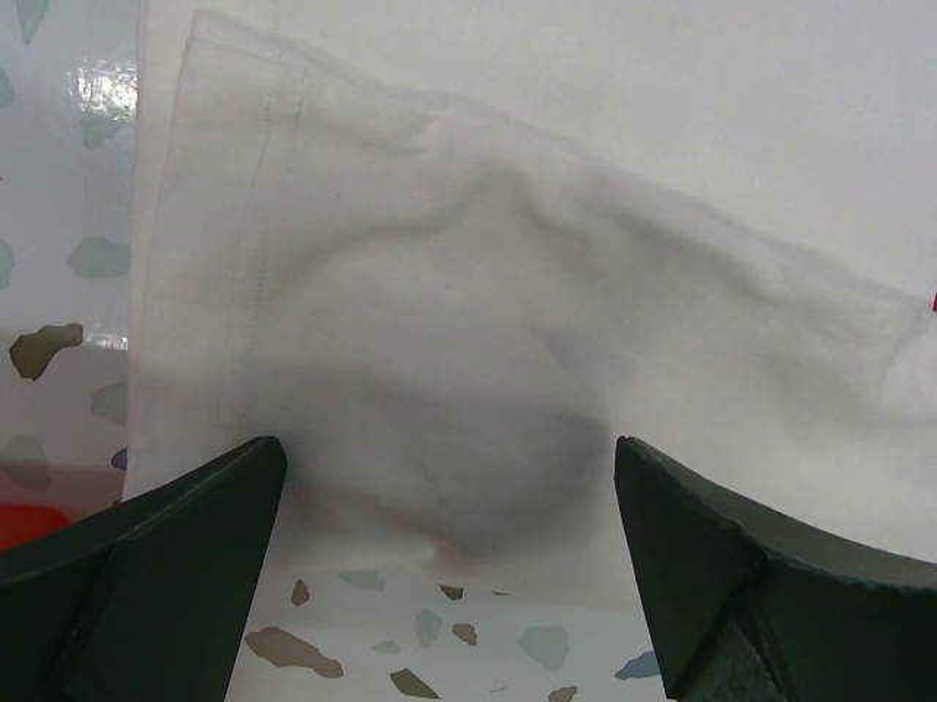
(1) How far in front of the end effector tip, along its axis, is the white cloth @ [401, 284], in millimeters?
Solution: 30
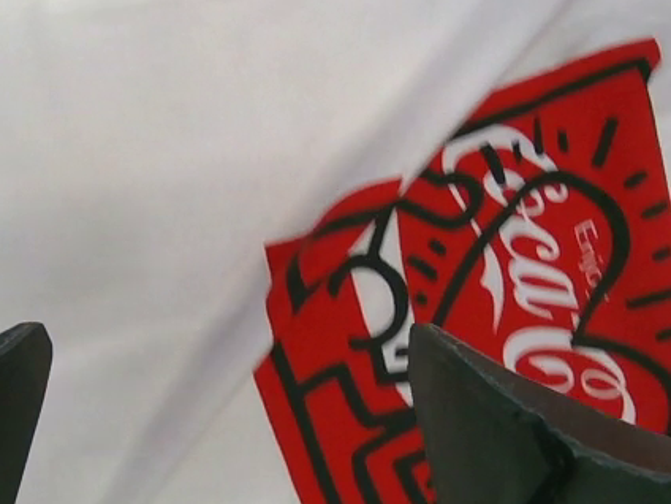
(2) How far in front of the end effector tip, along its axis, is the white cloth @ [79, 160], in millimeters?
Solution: 98
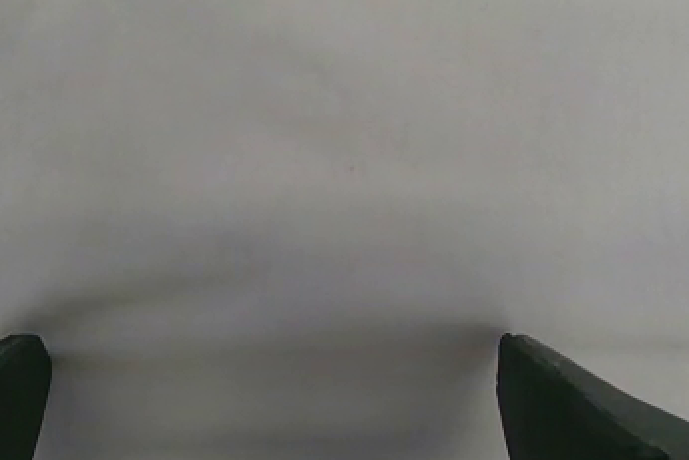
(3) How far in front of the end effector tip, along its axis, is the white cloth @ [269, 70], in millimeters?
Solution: 39
